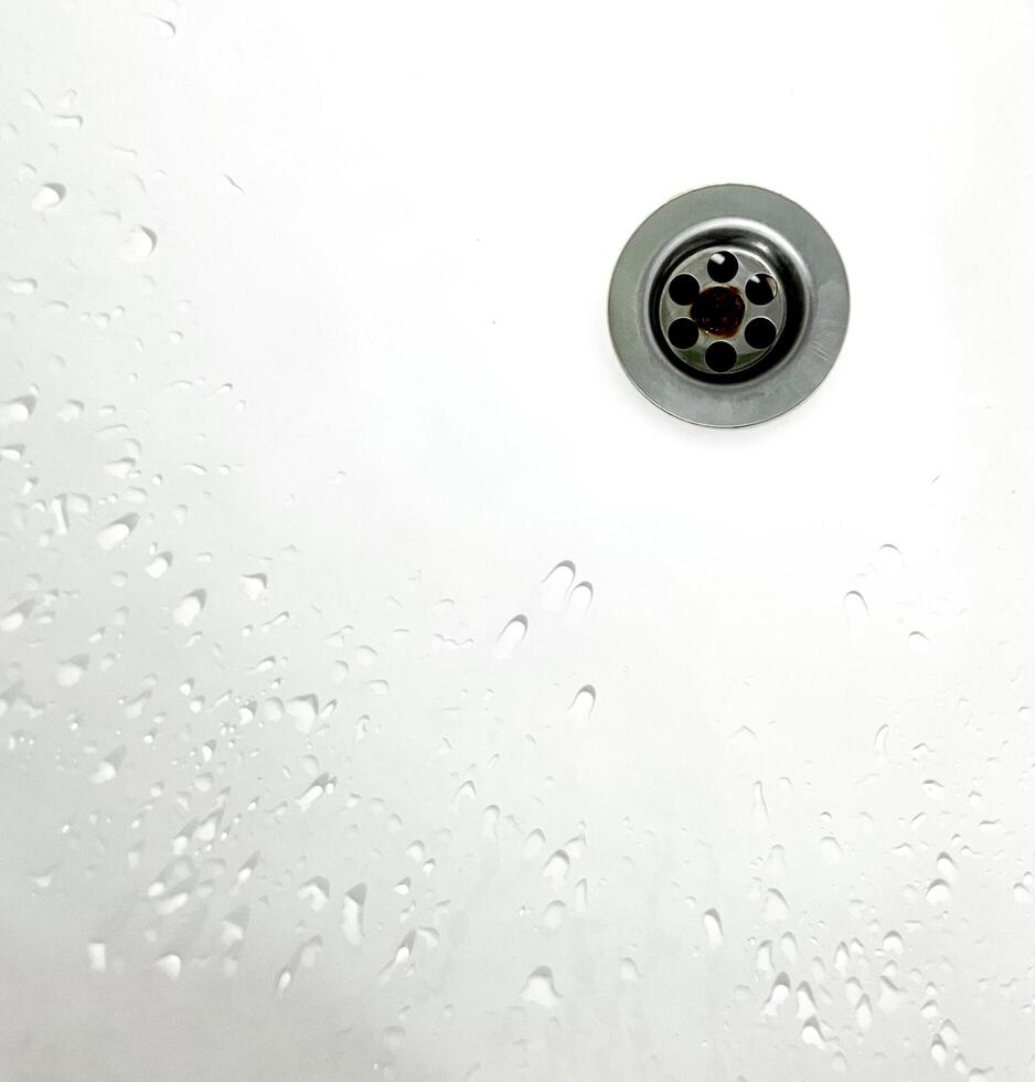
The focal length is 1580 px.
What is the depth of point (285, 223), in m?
0.438
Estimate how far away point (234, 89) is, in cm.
43.2
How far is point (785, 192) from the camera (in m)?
0.449
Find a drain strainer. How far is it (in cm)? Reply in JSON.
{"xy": [727, 306], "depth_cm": 46.6}
